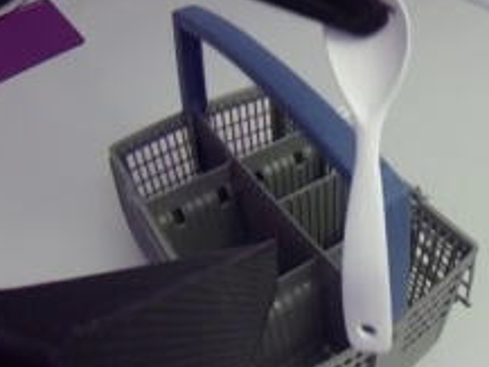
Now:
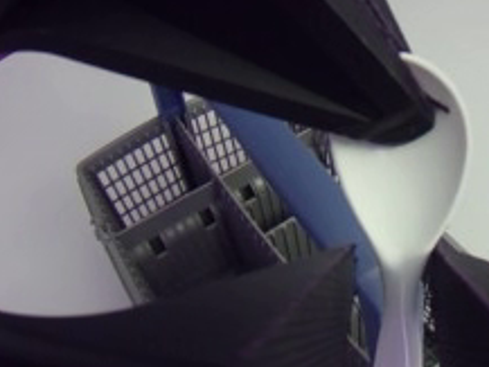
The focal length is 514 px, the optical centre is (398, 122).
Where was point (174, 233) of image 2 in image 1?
[193, 206]
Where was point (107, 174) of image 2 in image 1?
[134, 158]
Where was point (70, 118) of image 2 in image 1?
[88, 125]
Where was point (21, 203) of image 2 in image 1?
[40, 195]
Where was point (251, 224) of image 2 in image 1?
[265, 194]
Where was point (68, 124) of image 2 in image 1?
[86, 130]
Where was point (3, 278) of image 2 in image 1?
[20, 258]
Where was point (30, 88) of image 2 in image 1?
[49, 99]
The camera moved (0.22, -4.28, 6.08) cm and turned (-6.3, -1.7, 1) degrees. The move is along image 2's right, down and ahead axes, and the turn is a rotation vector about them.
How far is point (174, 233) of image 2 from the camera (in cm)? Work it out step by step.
In image 1: (193, 206)
Lens distortion: too large to triangulate
Estimated depth ≈ 27.7 cm
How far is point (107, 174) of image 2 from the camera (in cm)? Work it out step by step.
In image 1: (134, 158)
Lens distortion: too large to triangulate
Estimated depth ≈ 29.0 cm
